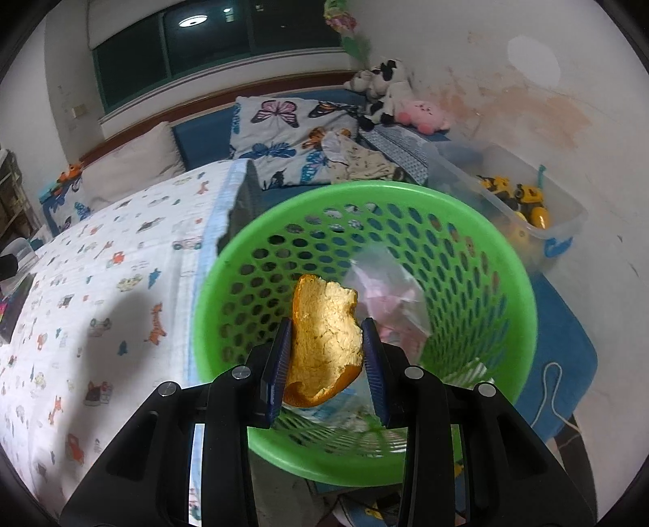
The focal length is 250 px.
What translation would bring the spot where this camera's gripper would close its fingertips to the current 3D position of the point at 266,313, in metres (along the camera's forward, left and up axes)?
(0.142, 0.068, -0.022)

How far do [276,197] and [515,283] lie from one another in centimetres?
89.4

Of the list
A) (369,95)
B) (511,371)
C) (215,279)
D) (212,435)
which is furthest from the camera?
(369,95)

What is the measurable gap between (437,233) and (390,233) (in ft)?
0.189

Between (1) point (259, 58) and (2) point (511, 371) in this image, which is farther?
(1) point (259, 58)

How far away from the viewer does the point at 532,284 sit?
1.684 ft

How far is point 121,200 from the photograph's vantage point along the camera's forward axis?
450mm

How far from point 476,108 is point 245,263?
35.83 inches

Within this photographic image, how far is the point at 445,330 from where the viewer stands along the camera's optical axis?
11.10 inches

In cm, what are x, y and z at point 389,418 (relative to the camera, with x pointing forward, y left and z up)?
(6.3, -1.9, -4.8)

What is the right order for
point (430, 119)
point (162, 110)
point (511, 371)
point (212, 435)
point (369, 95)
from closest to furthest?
1. point (212, 435)
2. point (511, 371)
3. point (430, 119)
4. point (369, 95)
5. point (162, 110)

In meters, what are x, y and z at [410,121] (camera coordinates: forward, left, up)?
(0.876, -0.346, 0.578)

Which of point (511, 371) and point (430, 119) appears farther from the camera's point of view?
point (430, 119)

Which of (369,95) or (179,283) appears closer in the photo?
(179,283)

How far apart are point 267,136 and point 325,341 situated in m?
1.076

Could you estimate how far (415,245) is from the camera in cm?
27.3

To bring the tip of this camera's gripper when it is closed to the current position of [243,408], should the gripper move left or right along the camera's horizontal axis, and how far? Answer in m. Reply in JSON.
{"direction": "left", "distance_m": 0.026}

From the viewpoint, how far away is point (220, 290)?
0.681 feet

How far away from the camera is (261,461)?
14.4cm

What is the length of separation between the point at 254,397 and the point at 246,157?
1.107 metres

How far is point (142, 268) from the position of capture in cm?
26.3

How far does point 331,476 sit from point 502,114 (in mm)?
923

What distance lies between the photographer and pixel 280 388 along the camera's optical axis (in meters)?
0.081

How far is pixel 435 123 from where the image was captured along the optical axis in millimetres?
815

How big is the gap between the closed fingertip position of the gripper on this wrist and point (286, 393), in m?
0.041

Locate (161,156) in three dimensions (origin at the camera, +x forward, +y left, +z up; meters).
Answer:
(0.901, 0.766, 0.488)

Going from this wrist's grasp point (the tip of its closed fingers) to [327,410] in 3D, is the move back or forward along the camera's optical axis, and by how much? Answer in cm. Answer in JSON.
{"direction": "forward", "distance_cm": 8.5}
